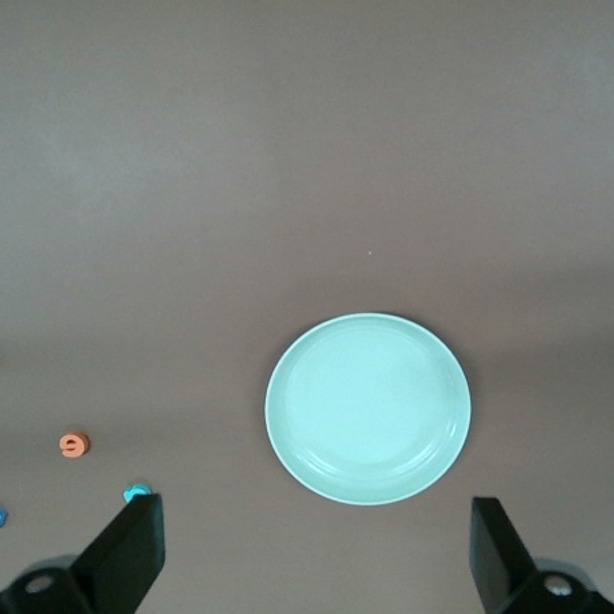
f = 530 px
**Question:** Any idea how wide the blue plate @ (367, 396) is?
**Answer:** Maybe 197 mm.

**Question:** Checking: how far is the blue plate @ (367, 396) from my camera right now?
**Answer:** 524 mm from the camera.

